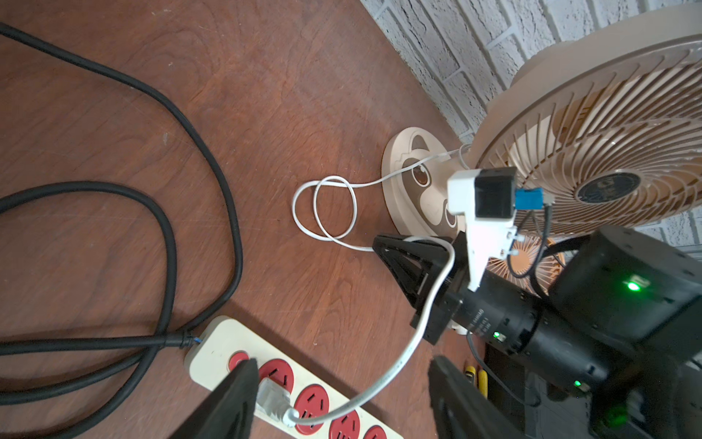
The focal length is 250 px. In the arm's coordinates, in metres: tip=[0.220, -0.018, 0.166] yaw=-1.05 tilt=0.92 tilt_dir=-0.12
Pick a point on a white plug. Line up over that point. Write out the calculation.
White plug: at (271, 399)
Where the gripper would land: (243, 324)
Offset right in the picture ≈ 0.016 m
Offset up in the picture ≈ -0.046 m
Picture right, in the arm's axes = (cos(yaw), sin(yaw)) = (cos(-1.05), sin(-1.05)) = (0.498, -0.867)
Picture up, in the arm's axes = (-sin(yaw), cos(yaw)) = (0.867, 0.498)
Move = offset right * picture right + offset up * picture up = 0.016 * (0.498, -0.867) + (-0.046) * (0.867, 0.498) = (-0.032, -0.037) m
Goal = tip + move = (0.220, -0.018) + (-0.032, -0.037) = (0.188, -0.055) m
Length of the move = sqrt((-0.032)^2 + (-0.037)^2) = 0.049 m
Lined up before moving (within 0.02 m)? 0.049 >= 0.02, so no
